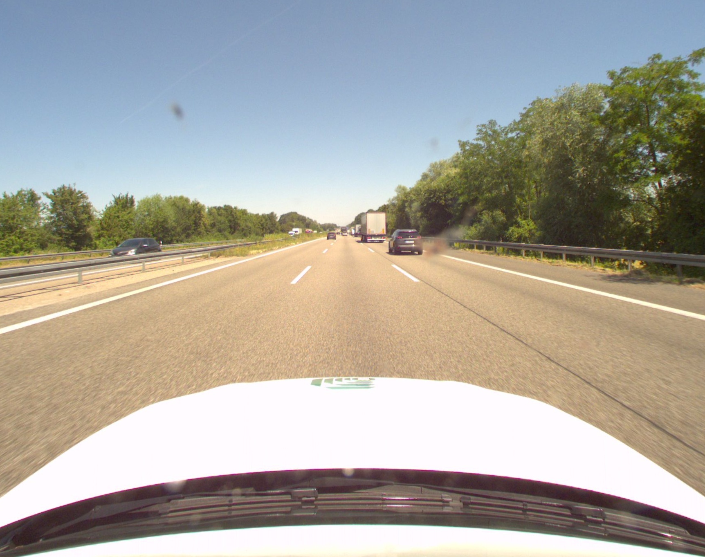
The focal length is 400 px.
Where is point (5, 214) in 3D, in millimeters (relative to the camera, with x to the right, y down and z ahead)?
(-35349, -6461, 38518)

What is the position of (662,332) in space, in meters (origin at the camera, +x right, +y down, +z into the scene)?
(4.36, 0.72, 5.92)

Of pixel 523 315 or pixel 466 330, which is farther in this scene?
pixel 523 315

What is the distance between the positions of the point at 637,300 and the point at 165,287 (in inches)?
453

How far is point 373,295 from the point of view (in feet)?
30.8

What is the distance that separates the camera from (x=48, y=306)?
8415 mm

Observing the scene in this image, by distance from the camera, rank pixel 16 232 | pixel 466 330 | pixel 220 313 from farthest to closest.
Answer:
pixel 16 232 > pixel 220 313 > pixel 466 330

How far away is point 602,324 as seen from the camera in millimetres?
6453

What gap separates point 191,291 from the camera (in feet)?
34.6

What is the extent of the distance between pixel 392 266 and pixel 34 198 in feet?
158

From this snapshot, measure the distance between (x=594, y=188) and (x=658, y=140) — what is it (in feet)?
11.6

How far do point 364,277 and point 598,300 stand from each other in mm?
6483

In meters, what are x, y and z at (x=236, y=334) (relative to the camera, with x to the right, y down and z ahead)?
(-1.76, 0.81, 6.06)

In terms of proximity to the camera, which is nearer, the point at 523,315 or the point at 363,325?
the point at 363,325

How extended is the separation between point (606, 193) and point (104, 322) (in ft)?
70.9

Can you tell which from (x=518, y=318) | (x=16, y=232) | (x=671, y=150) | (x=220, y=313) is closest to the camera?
(x=518, y=318)

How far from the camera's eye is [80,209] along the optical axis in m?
41.9

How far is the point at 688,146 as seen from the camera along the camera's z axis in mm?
14984

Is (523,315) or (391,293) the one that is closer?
(523,315)

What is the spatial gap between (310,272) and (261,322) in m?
8.40

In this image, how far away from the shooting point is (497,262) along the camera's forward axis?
60.9ft

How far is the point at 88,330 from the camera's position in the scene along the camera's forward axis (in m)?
6.32

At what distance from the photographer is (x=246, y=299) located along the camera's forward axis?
9.01 meters
